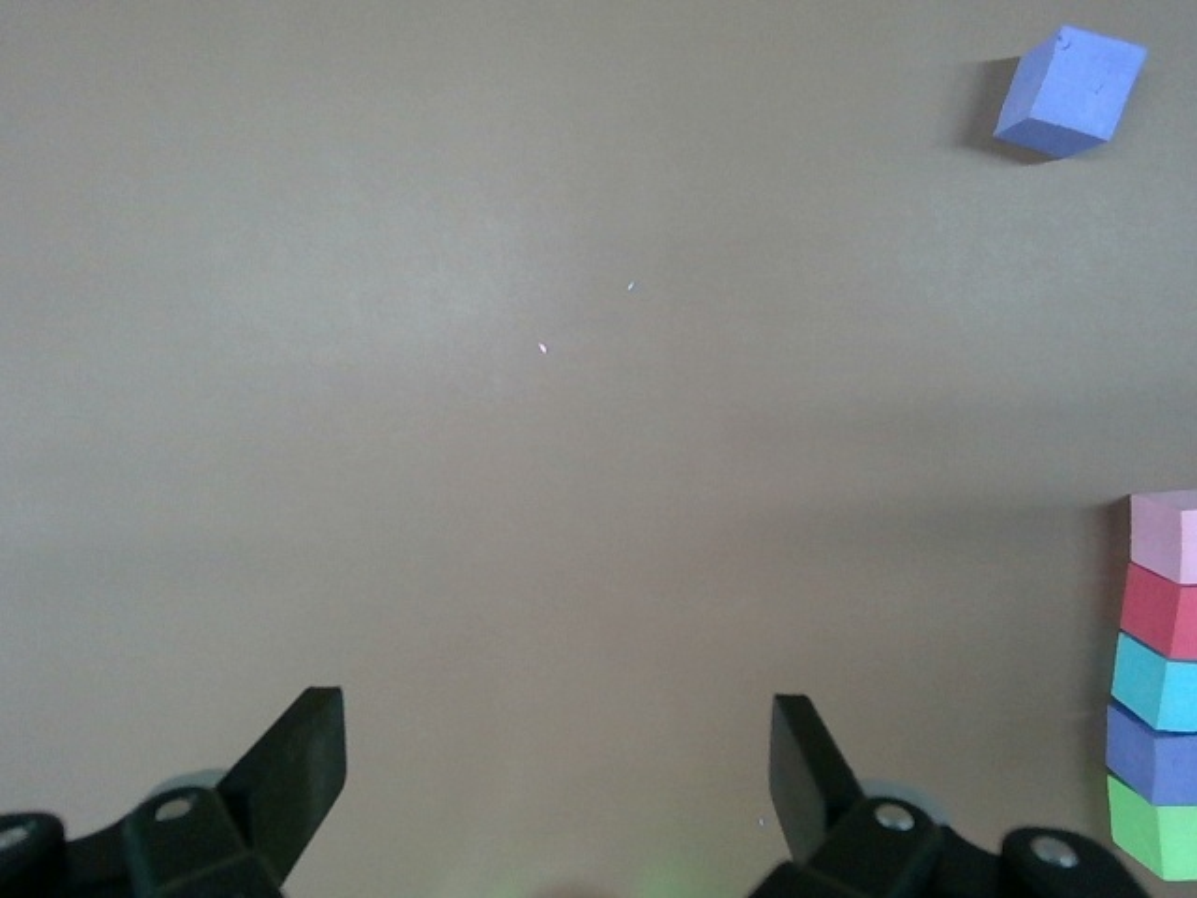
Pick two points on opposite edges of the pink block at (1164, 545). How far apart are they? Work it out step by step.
Actual size ≈ 6.7 cm
Edges: (1164, 492), (1164, 577)
Size in the image = 577 − 492 = 85 px
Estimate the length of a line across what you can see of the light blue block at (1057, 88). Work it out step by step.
Actual size ≈ 7.7 cm
Edges: (1015, 74), (1122, 110)
Size in the image = √((1122 − 1015)² + (110 − 74)²) = 113 px
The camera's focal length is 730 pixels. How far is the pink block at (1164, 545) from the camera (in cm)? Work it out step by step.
Distance = focal length × actual size ÷ size in the image = 730 × 6.7 ÷ 85 = 57.5 cm
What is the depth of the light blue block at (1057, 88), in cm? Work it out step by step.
Distance = focal length × actual size ÷ size in the image = 730 × 7.7 ÷ 113 = 49.7 cm
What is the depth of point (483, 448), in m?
0.630
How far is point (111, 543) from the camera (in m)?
0.668
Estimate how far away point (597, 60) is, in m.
0.571
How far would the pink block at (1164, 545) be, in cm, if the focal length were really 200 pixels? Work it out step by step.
Distance = focal length × actual size ÷ size in the image = 200 × 6.7 ÷ 85 = 15.8 cm
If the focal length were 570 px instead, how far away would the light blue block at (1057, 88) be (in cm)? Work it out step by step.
Distance = focal length × actual size ÷ size in the image = 570 × 7.7 ÷ 113 = 38.8 cm
